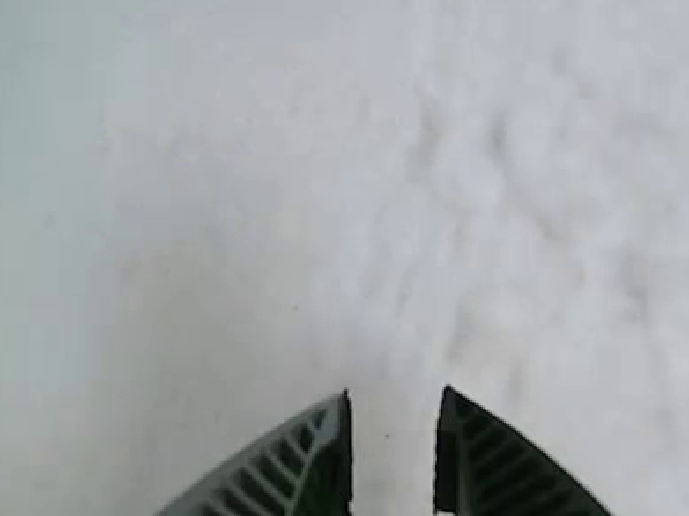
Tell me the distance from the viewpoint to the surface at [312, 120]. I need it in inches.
7.6 inches.
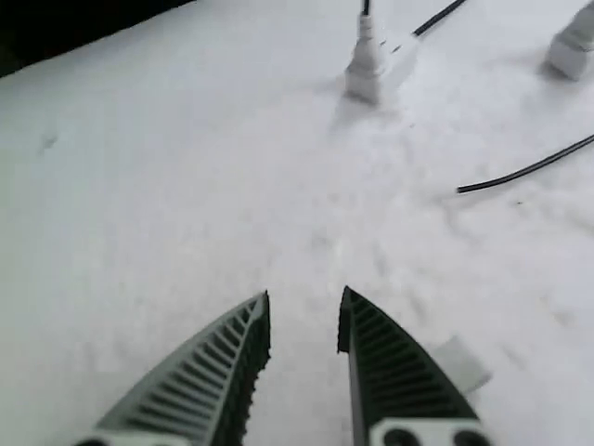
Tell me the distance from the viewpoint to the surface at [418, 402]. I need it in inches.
3.2 inches.
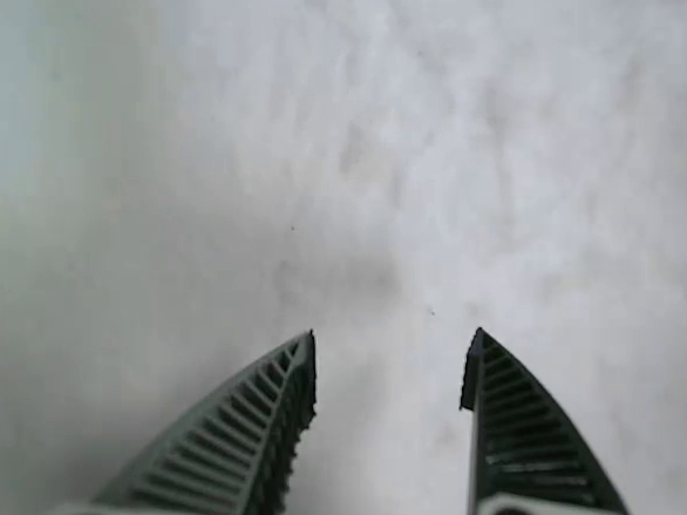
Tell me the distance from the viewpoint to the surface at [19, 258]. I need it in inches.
5.9 inches.
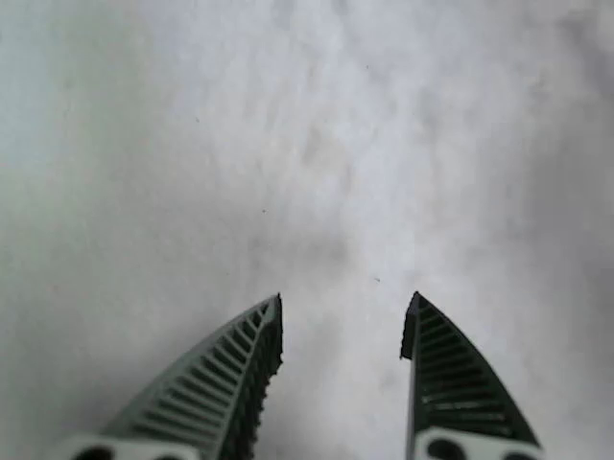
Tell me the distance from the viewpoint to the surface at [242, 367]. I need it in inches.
3.8 inches.
